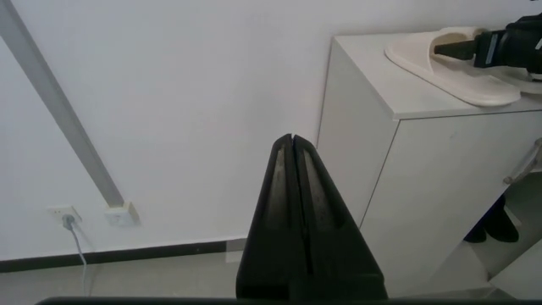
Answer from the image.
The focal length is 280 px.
Is the dark slippers located at (494, 224) further away from the camera than the point at (389, 122)? Write 1 for yes and 0 for no.
1
By how much does the camera's distance to the point at (122, 79) exceed its distance to the point at (431, 152)?
That's about 17.4 cm.
Work out how far the point at (450, 123) is from the camera's viewpoint.
Around 32.9 cm.
For the log: distance between the dark slippers located at (494, 224) and the point at (389, 122)?
I get 56.3 cm.
Distance from camera: which is greater, the point at (186, 116) or the point at (366, 127)?
The point at (186, 116) is further away.
At what distance from the camera does the point at (256, 79) appear?
Looks like 55.7 cm.
